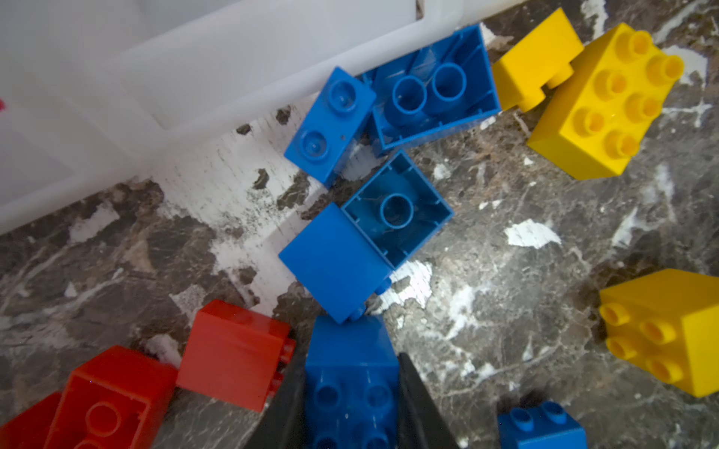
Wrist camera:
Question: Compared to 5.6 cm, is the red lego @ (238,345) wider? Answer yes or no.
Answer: no

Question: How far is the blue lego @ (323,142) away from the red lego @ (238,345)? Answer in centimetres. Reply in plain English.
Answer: Between the blue lego @ (323,142) and the red lego @ (238,345), the distance is 8.5 cm.

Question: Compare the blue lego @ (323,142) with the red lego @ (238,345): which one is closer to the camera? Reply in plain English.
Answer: Weighing the blue lego @ (323,142) against the red lego @ (238,345) for camera distance, the nearer is the blue lego.

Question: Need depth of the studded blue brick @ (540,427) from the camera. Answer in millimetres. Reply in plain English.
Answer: The studded blue brick @ (540,427) has a depth from the camera of 117 mm.

